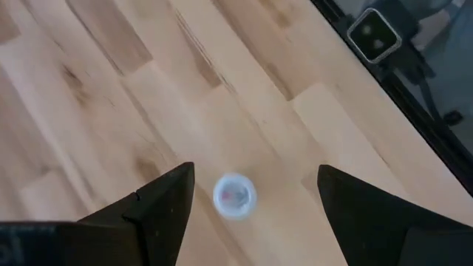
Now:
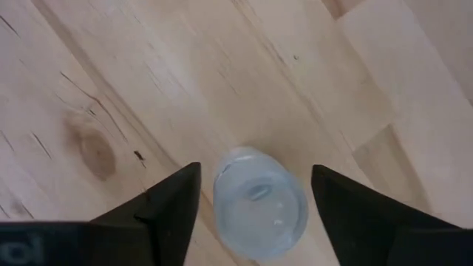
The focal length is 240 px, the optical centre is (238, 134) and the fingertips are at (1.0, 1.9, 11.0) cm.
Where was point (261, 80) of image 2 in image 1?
[244, 134]
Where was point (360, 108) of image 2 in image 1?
[304, 151]
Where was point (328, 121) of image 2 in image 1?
[284, 158]
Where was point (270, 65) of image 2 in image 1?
[249, 126]
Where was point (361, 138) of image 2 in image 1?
[306, 169]
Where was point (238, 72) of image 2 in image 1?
[231, 130]
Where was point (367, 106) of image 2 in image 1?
[308, 150]
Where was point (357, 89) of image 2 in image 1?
[301, 140]
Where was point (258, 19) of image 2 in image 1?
[243, 101]
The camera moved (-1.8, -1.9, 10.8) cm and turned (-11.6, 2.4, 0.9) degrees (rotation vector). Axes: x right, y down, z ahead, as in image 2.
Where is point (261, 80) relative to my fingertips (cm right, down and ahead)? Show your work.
Match in image 1: (244, 134)
Lens distortion: small
With the camera's turn undone = (244, 134) rotated by (11.6, -2.4, -0.9) degrees = (234, 85)
Disparity in x = 234 − 261 = -27 px
Pixels from centre = 234 − 238 = -4 px
Depth = (focal length × move right − pixels from centre × move ahead) / disparity = (240 × (-1.8) − (-4) × 10.8) / (-27) = (-432 − (-43.2)) / (-27) = -388.8 / (-27) = 14.4 cm
Right of the camera = (x − centre x) × depth / focal length = (261 − 238) × 14.4 / 240 = 1.4 cm
Down from the camera = (y − centre y) × depth / focal length = (80 − 134) × 14.4 / 240 = -3.2 cm
From the fingertips = (right, down, depth) − fingertips = (1.4, -3.2, 14.4) − (1.0, 1.9, 11.0) = (0.4, -5.1, 3.4) cm
Between the fingers? no
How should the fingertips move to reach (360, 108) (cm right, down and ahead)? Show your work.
Match in image 1: (304, 151)
Lens distortion: small
With the camera's turn undone = (304, 151) rotated by (11.6, -2.4, -0.9) degrees = (294, 101)
Disparity in x = 294 − 360 = -66 px
Pixels from centre = 294 − 238 = 56 px
Depth = (focal length × move right − pixels from centre × move ahead) / disparity = (240 × (-1.8) − 56 × 10.8) / (-66) = (-432 − 604.8) / (-66) = -1036.8 / (-66) = 15.7 cm
Right of the camera = (x − centre x) × depth / focal length = (360 − 238) × 15.7 / 240 = 8.0 cm
Down from the camera = (y − centre y) × depth / focal length = (108 − 134) × 15.7 / 240 = -1.7 cm
From the fingertips = (right, down, depth) − fingertips = (8.0, -1.7, 15.7) − (1.0, 1.9, 11.0) = (7.0, -3.6, 4.7) cm
Between the fingers? no
